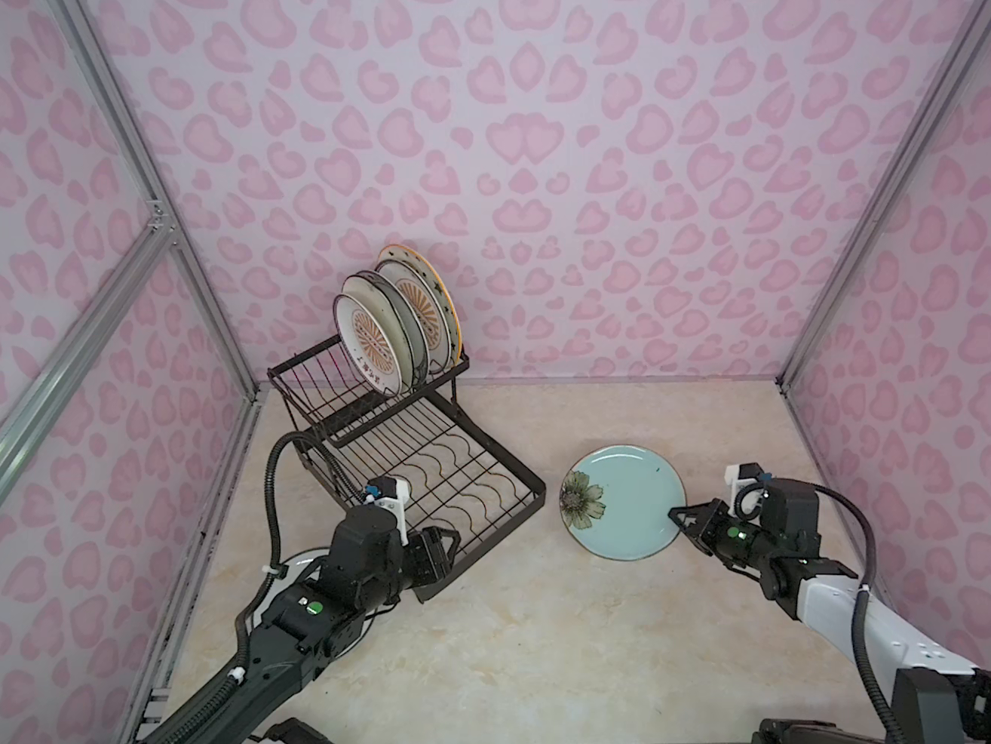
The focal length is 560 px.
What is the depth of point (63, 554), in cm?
75.3
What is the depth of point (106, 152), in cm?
83.4
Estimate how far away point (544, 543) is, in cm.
98.4
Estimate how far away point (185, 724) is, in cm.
46.1
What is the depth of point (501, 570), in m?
0.950
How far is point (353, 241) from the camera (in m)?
1.013
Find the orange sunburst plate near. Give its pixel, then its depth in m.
(360, 340), 0.949 m
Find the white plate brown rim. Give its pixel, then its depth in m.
(374, 305), 0.868 m
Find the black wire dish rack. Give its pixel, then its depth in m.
(452, 473), 1.053 m
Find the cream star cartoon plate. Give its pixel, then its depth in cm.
(388, 253), 90.2 cm
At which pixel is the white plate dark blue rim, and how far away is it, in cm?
(406, 312), 82.8 cm
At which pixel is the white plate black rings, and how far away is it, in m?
(251, 613), 0.603 m
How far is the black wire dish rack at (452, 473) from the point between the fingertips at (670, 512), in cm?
39.4
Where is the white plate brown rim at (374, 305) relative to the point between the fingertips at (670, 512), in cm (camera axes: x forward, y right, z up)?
-1.6, -46.0, 32.1
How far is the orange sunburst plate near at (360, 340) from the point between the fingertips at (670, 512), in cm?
57.7
